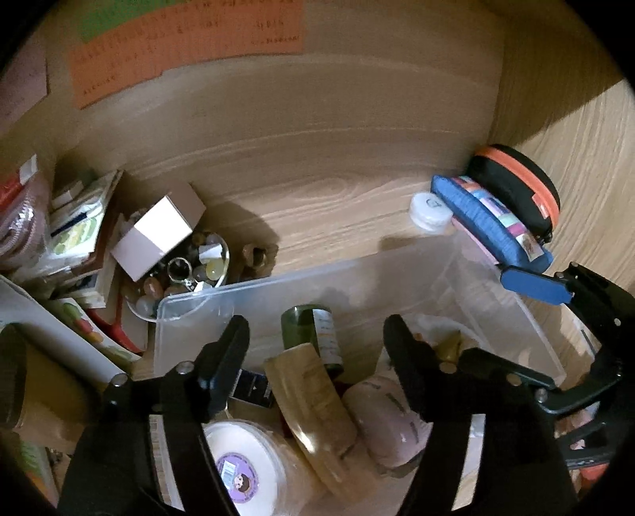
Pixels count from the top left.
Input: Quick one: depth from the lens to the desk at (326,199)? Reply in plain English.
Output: Roughly 278 mm.
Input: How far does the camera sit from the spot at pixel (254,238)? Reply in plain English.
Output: About 271 mm.
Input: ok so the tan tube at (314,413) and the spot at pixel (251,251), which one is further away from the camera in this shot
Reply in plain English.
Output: I think the spot at pixel (251,251).
